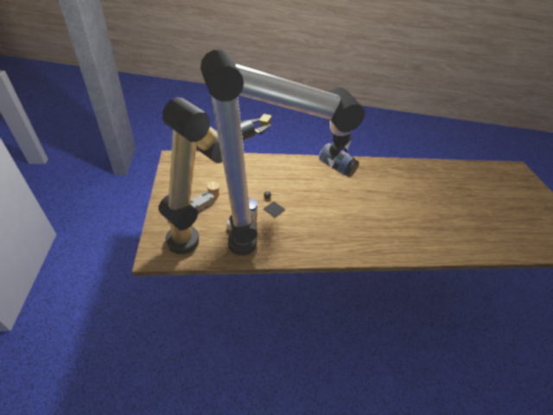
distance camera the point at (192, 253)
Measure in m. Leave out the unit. 1.20
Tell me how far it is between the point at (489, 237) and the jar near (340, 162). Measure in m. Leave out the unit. 0.84
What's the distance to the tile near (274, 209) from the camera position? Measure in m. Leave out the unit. 1.39
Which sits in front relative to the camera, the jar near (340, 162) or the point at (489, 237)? jar near (340, 162)
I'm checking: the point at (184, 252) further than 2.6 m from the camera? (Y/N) N
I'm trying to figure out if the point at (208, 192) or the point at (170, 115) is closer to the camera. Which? point at (170, 115)
